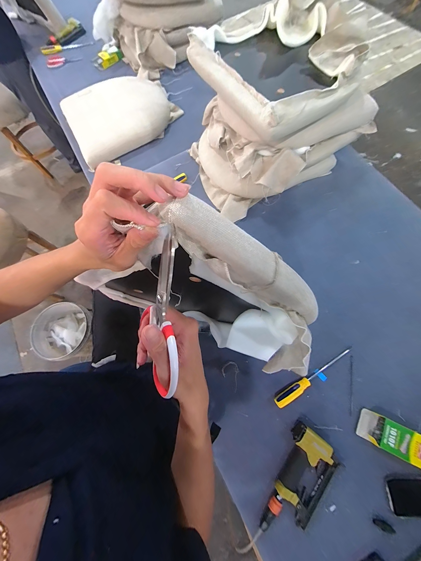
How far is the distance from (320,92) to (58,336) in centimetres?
155.5

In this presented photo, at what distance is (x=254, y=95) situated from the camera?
61.3cm

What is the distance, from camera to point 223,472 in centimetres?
56.6

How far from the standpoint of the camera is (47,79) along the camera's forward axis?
3.910 ft

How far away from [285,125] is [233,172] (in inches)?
9.61

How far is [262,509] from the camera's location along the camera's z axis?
51.5 cm

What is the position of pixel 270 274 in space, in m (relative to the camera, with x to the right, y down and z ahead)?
(0.079, -0.008, 0.282)

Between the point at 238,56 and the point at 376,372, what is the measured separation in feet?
3.540

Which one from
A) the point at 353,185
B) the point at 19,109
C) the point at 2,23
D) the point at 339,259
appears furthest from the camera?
the point at 19,109

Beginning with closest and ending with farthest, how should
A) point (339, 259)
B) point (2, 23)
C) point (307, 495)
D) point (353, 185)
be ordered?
point (307, 495) → point (339, 259) → point (353, 185) → point (2, 23)

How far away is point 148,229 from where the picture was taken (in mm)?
189

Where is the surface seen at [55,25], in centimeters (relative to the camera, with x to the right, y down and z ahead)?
(-94.8, -155.8, 130.6)

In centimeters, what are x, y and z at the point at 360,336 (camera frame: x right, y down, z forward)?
(47.4, 17.8, 67.5)

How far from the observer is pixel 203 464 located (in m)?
0.282

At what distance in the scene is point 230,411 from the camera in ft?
2.028

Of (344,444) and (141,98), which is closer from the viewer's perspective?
(344,444)

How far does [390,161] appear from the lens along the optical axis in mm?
1866

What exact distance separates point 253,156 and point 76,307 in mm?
1240

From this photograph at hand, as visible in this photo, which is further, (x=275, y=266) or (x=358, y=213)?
(x=358, y=213)

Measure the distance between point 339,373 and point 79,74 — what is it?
6.343 ft

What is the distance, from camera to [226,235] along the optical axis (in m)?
0.230

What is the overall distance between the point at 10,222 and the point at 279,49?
4.711 feet

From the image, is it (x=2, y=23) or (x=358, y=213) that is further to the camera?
(x=2, y=23)
